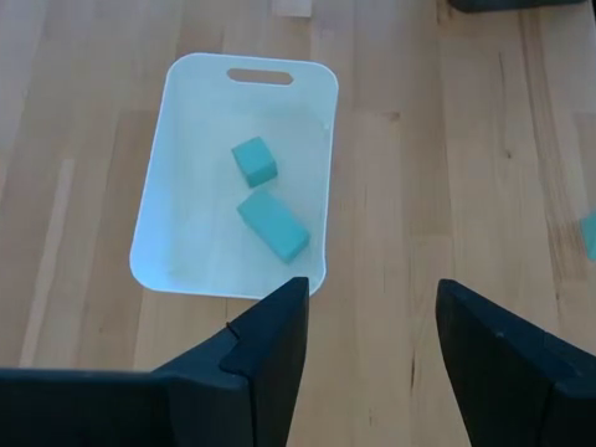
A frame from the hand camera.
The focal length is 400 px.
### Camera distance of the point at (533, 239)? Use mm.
380 mm

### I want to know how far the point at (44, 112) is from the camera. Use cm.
42.9 cm

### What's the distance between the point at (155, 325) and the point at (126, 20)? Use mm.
338 mm

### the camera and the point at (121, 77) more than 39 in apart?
No

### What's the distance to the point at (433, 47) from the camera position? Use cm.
45.1 cm

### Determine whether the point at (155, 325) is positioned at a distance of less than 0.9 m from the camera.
Yes

